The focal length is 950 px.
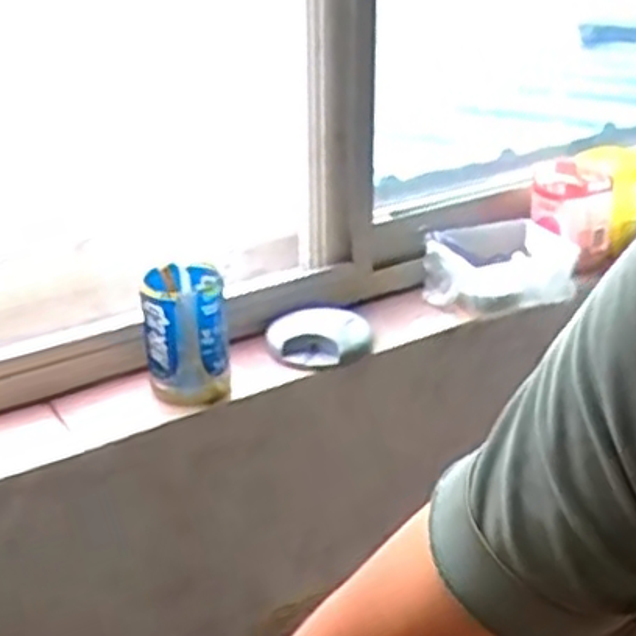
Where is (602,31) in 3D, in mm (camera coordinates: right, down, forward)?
(798, -802, 2674)

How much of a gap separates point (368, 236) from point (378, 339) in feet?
0.44

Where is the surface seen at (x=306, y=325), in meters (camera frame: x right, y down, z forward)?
(-0.013, 0.008, 1.065)

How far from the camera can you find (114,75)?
0.80 meters

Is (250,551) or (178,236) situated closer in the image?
(250,551)

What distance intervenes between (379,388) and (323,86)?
0.34 m

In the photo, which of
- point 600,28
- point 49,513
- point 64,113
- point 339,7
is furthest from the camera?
point 600,28

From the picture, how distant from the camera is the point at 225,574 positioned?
3.394ft

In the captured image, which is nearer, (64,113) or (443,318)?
(64,113)

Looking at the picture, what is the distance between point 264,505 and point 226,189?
0.40 m

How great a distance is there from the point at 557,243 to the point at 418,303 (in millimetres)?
198

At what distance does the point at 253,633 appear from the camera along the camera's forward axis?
106.5 centimetres

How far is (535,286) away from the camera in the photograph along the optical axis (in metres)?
1.16

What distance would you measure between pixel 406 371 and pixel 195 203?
1.081ft

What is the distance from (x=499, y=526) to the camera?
0.35 metres

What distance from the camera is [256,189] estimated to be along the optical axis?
122.9 centimetres

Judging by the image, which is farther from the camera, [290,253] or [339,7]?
[290,253]

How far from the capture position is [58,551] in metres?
0.93

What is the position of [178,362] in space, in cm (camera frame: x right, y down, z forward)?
(-14.0, 4.5, 95.1)

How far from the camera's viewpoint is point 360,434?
1.07 metres

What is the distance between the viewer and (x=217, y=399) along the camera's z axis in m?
0.98

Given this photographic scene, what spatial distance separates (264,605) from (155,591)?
0.432ft

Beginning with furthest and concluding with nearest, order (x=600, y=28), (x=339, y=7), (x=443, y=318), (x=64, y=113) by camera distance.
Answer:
(x=600, y=28) → (x=443, y=318) → (x=339, y=7) → (x=64, y=113)
